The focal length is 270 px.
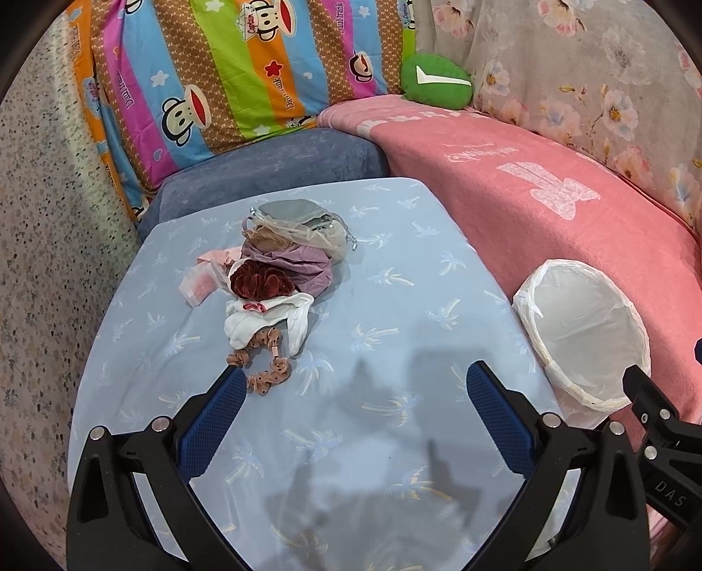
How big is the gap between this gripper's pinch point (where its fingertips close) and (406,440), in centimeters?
14.5

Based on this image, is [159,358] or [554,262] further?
[554,262]

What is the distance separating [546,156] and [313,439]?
0.907 metres

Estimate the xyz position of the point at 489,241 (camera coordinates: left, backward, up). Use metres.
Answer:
(-0.283, -0.524, 0.098)

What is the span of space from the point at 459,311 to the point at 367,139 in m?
0.718

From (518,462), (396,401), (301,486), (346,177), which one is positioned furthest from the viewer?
(346,177)

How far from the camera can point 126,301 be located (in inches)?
14.25

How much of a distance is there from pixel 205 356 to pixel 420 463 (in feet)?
0.886

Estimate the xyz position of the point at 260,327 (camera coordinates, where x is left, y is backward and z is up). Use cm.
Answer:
(10.5, -27.7, -4.3)

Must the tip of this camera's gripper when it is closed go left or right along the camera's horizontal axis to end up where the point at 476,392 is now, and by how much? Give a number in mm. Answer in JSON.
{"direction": "right", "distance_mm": 51}

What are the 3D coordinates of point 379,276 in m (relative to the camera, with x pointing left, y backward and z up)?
(-0.030, -0.362, 0.015)

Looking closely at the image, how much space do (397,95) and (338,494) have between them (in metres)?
1.412

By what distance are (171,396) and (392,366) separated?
0.266 metres

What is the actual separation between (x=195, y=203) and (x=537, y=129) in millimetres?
1275

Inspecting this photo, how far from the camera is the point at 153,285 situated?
38.4 cm

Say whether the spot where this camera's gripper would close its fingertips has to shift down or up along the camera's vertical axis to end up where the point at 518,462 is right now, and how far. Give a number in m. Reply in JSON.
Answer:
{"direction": "down", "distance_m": 0.020}

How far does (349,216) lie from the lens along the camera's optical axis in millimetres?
466

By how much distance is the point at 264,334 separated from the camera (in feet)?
0.918

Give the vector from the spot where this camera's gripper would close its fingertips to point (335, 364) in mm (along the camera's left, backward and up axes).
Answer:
(22, -146, -47)

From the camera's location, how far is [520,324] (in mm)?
291

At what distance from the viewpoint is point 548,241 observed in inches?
15.43

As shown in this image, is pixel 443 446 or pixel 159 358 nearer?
pixel 443 446

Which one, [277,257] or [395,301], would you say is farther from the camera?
[395,301]

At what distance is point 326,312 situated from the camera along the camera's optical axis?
324mm

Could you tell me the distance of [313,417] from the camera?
238mm

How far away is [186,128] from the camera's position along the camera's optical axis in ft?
2.244

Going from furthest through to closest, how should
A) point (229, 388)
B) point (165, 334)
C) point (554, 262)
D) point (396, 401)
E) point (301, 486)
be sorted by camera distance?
point (554, 262), point (165, 334), point (396, 401), point (301, 486), point (229, 388)
